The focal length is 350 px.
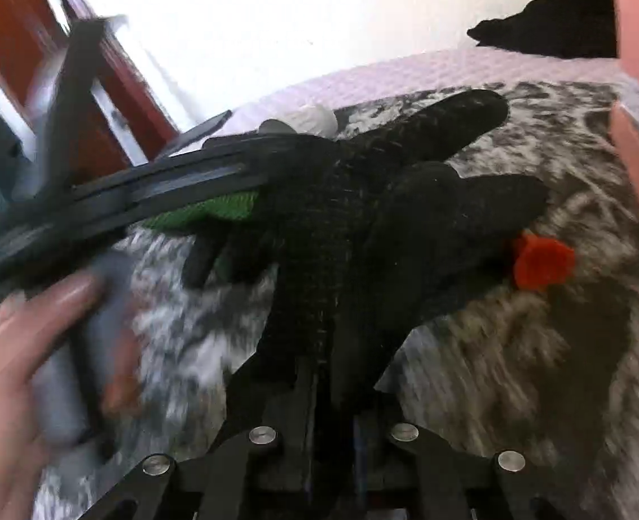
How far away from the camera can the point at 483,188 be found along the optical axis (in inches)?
4.98

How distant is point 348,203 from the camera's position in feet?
0.43

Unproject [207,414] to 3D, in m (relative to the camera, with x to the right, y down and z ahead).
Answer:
(-0.069, 0.094, 0.190)

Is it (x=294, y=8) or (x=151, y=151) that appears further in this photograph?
(x=151, y=151)

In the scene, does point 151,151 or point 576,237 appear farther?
point 151,151

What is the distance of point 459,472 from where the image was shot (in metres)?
0.06

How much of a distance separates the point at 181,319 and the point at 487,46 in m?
0.53

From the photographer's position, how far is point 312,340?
122mm

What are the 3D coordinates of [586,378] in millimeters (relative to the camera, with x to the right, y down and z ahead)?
(121, 52, 116)

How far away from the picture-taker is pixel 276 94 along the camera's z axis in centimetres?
56.7

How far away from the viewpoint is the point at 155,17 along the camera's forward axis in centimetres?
58.8

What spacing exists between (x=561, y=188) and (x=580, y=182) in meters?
0.02

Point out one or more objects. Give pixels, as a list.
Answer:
- black gloves [374, 235]

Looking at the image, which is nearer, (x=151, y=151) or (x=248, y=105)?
(x=248, y=105)

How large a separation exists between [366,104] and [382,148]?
10.79 inches

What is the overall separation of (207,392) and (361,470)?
0.535 ft

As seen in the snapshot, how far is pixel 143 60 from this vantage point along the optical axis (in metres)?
0.70

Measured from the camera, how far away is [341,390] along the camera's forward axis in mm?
91
